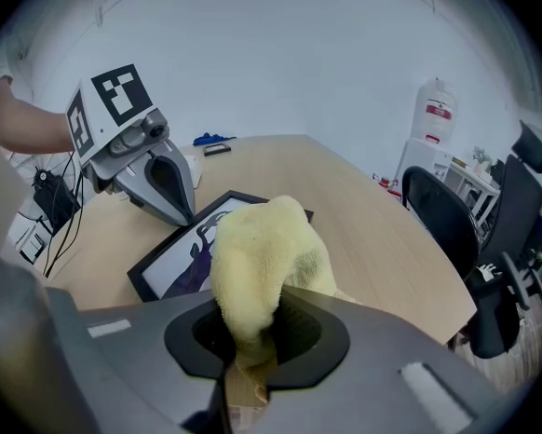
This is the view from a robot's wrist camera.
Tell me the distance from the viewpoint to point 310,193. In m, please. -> 0.244m
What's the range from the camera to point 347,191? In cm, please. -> 24.8cm
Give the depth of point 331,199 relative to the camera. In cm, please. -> 22.7cm
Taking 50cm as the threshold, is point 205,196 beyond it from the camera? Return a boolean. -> false
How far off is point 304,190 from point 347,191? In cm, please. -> 8.3cm
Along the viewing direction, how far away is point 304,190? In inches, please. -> 9.9in
